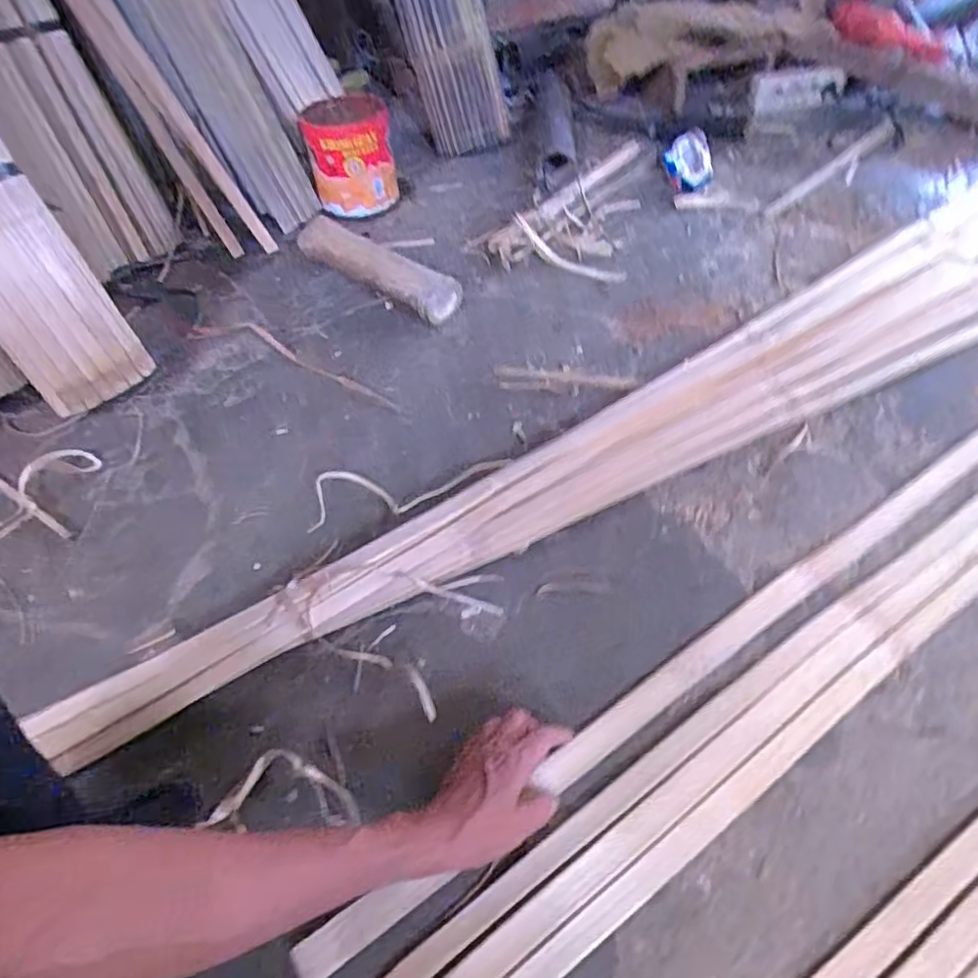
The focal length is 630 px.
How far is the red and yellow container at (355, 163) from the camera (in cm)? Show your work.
Endpoints: (336, 96), (368, 217)
Real size ≈ 22.8 cm
Size in the image = √((368 - 336)² + (217 - 96)²) = 125 px
Depth = focal length · real size / size in the image = 630 · 22.8 / 125 = 114.9 cm
